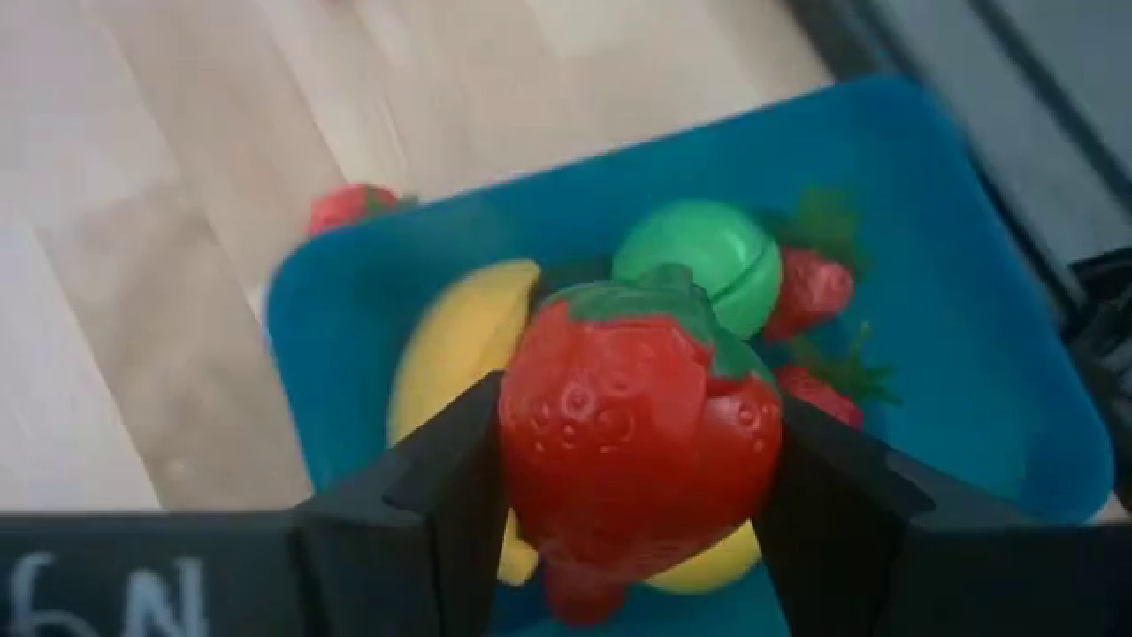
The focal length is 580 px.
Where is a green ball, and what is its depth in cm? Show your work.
Position in the image: (701, 236)
Opposite edges: (639, 225), (777, 291)
Span in pixels = sqrt((777 - 639)**2 + (291 - 225)**2) = 153 px
True span ~ 4.6 cm
Depth = focal length * true span / span in pixels = 580 * 4.6 / 153 = 17.4 cm
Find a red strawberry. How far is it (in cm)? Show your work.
Position in the image: (816, 292)
Opposite edges: (803, 332), (820, 256)
Span in pixels = sqrt((820 - 803)**2 + (332 - 256)**2) = 78 px
True span ~ 2.6 cm
Depth = focal length * true span / span in pixels = 580 * 2.6 / 78 = 19.3 cm
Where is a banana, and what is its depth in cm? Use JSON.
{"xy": [469, 328], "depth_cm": 15.2}
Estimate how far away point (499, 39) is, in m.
0.230
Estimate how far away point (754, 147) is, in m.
0.171
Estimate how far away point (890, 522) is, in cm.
6.1
